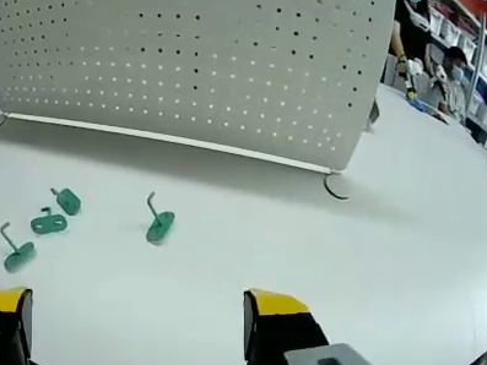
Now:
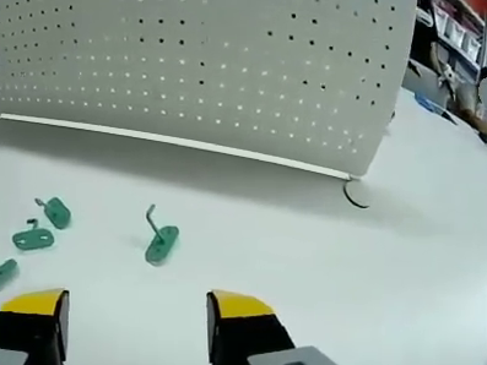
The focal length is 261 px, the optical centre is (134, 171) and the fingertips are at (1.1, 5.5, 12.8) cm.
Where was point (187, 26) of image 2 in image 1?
[182, 37]
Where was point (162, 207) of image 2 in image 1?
[160, 196]
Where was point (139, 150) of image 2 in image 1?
[138, 147]
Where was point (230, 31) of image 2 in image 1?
[220, 41]
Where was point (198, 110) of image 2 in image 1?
[191, 112]
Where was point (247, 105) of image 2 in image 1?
[235, 107]
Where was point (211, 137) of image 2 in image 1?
[203, 136]
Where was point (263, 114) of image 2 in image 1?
[249, 115]
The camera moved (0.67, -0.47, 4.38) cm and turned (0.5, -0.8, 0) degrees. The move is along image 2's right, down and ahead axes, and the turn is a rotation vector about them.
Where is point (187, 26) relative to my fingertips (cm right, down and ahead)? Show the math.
Match in image 1: (182, 37)
Lens distortion: too large to triangulate
Estimated depth ≈ 26.6 cm
Right of the camera ≈ 6.1 cm
Down from the camera ≈ -17.0 cm
From the fingertips = (right, down, depth) - fingertips = (6.1, -17.0, 26.6) - (1.1, 5.5, 12.8) = (5.0, -22.5, 13.8) cm
If I closed now, would that point be between the fingertips? no
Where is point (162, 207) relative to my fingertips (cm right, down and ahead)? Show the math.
Match in image 1: (160, 196)
Lens distortion: small
Corrected for the turn = (160, 196) rotated by (-0.5, 0.8, 0) degrees = (164, 198)
Shift in y = 198 - 207 = -9 px, too small to triangulate
Estimated depth ≈ 29.2 cm
Right of the camera = (x - centre x) · depth / focal length = (162 - 134) · 29.2 / 261 = 3.1 cm
Down from the camera = (y - centre y) · depth / focal length = (207 - 171) · 29.2 / 261 = 4.0 cm
From the fingertips = (right, down, depth) - fingertips = (3.1, 4.0, 29.2) - (1.1, 5.5, 12.8) = (2.0, -1.5, 16.4) cm
If I closed now, would that point be between the fingertips? no
